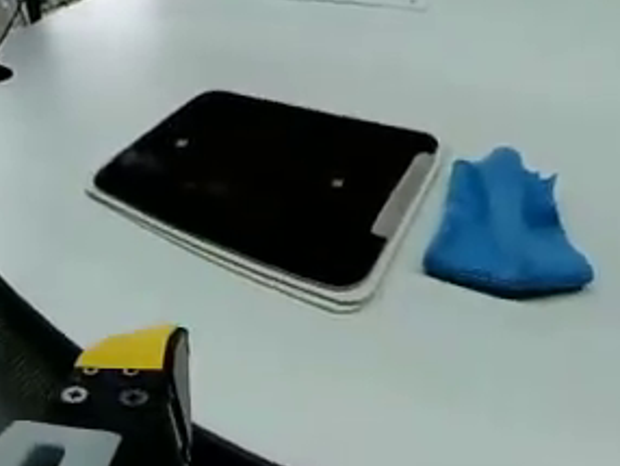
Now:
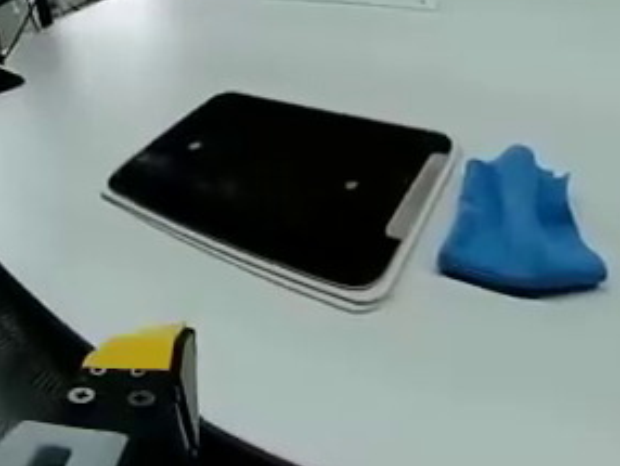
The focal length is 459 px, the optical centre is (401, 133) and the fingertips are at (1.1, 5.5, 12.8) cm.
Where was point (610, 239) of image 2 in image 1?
[596, 241]
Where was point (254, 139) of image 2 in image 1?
[241, 138]
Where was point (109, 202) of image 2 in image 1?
[93, 200]
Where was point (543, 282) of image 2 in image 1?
[529, 284]
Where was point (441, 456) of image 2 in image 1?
[425, 458]
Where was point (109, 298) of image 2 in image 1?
[94, 296]
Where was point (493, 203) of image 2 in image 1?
[479, 204]
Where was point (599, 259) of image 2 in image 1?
[585, 260]
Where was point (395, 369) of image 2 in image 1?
[380, 371]
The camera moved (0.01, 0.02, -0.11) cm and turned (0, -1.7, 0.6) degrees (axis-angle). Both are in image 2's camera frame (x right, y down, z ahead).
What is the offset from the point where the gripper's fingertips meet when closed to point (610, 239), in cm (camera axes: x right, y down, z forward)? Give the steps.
In image 1: (596, 241)
Lens distortion: too large to triangulate
Estimated depth ≈ 25.0 cm
Right of the camera ≈ 12.6 cm
Down from the camera ≈ 6.4 cm
From the fingertips = (right, down, depth) − fingertips = (12.6, 6.4, 25.0) − (1.1, 5.5, 12.8) = (11.5, 0.9, 12.2) cm
Between the fingers? no
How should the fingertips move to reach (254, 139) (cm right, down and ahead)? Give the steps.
In image 1: (241, 138)
Lens distortion: small
With the camera's turn undone = (241, 138) rotated by (0, 1.7, -0.6) degrees = (256, 140)
Parallax in x = 256 − 254 = 2 px, too small to triangulate
Estimated depth ≈ 34.2 cm
Right of the camera ≈ -11.3 cm
Down from the camera ≈ 0.5 cm
From the fingertips = (right, down, depth) − fingertips = (-11.3, 0.5, 34.2) − (1.1, 5.5, 12.8) = (-12.4, -5.0, 21.4) cm
Between the fingers? no
